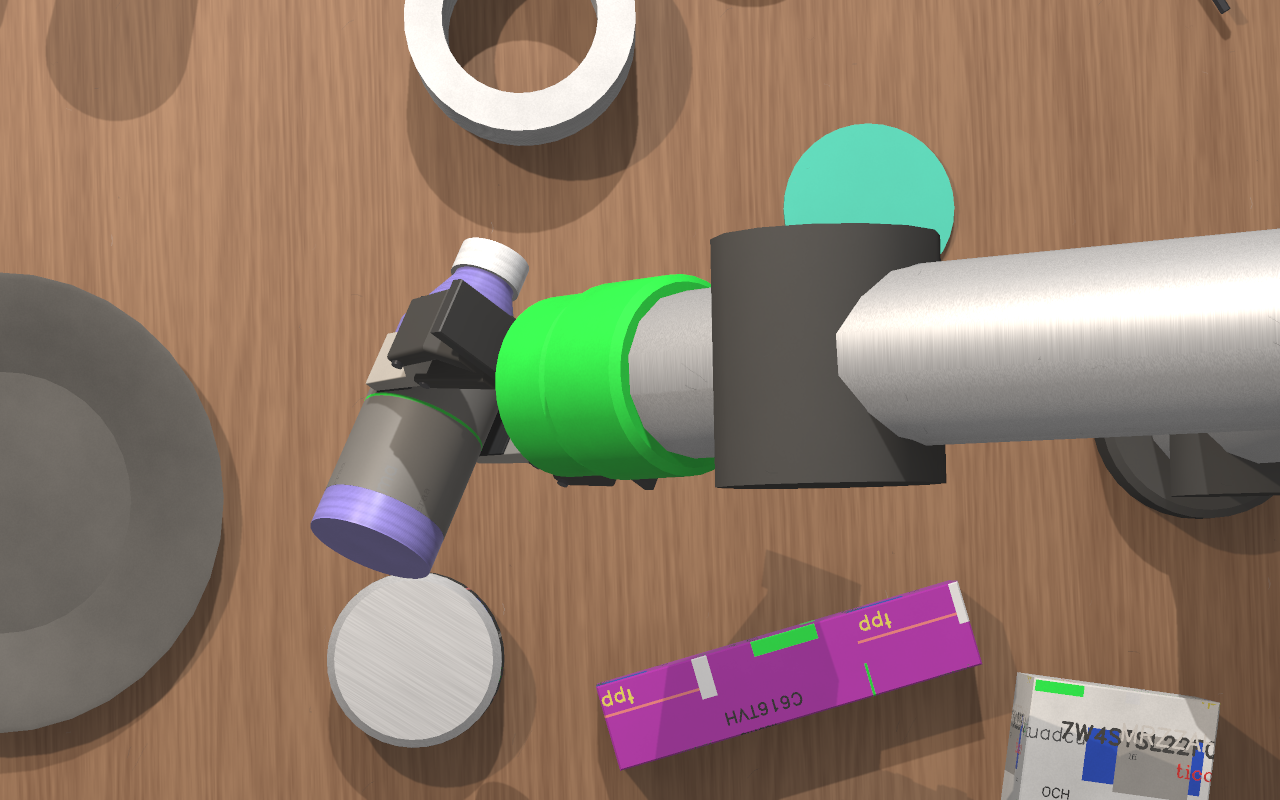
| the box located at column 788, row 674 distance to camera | 1.29 m |
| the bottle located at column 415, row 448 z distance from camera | 1.05 m |
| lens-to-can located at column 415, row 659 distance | 1.29 m |
